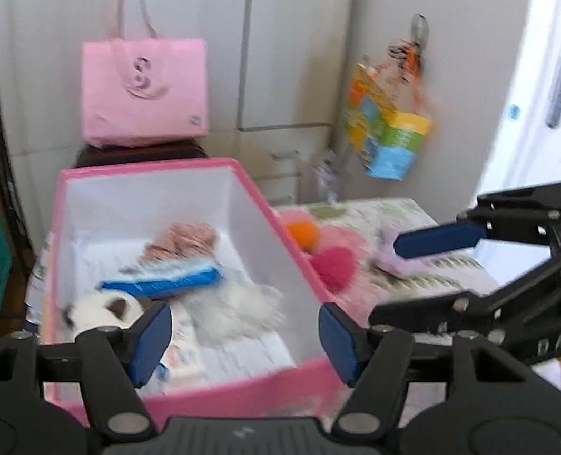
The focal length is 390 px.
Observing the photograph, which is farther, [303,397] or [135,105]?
[135,105]

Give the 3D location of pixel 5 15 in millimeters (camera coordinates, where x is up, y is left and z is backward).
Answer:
(529, 666, -687)

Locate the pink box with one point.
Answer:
(184,388)

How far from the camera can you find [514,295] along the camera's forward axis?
139 mm

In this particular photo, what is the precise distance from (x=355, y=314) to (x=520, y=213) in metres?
0.27

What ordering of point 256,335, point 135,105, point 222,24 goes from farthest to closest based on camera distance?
1. point 222,24
2. point 135,105
3. point 256,335

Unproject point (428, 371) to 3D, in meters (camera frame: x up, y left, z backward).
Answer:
(-0.039, -0.041, -0.096)

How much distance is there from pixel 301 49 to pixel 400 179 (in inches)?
19.39

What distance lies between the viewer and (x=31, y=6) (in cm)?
71.1

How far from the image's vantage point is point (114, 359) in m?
0.08

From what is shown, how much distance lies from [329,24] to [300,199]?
623 mm

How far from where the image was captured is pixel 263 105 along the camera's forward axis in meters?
1.18

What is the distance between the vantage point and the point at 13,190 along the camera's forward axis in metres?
0.99

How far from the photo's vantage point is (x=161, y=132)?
0.91 metres

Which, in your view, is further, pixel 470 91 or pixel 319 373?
pixel 470 91

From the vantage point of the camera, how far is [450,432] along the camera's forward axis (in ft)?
0.18

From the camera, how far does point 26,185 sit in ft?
3.19

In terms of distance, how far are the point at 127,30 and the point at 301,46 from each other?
1.703ft
